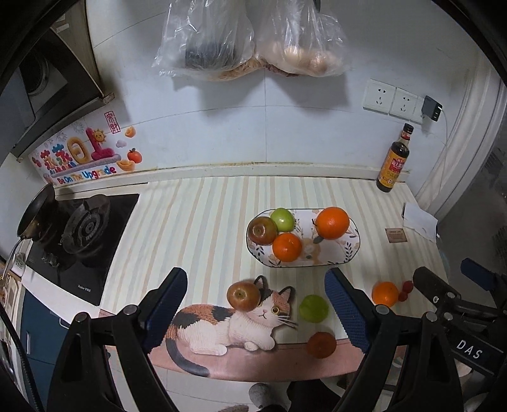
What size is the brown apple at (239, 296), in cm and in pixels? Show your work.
Physical span ≈ 6.2 cm
Endpoints: (226, 296), (260, 296)
Span in pixels = 260 − 226 = 34 px
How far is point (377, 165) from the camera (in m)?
0.550
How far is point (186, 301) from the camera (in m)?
0.378
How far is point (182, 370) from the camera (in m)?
0.281
